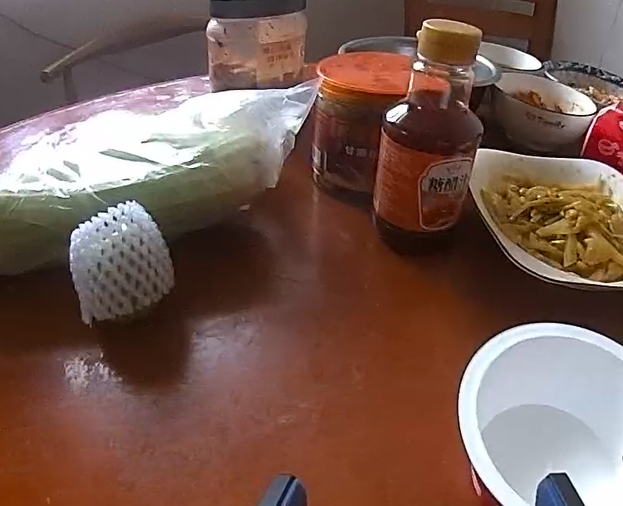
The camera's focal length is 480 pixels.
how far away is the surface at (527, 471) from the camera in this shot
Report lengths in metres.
0.194 metres.
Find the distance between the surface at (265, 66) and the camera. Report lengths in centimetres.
43.4 centimetres.
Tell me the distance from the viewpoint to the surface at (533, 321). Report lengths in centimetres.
27.6 centimetres.
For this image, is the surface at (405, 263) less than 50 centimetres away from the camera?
Yep.
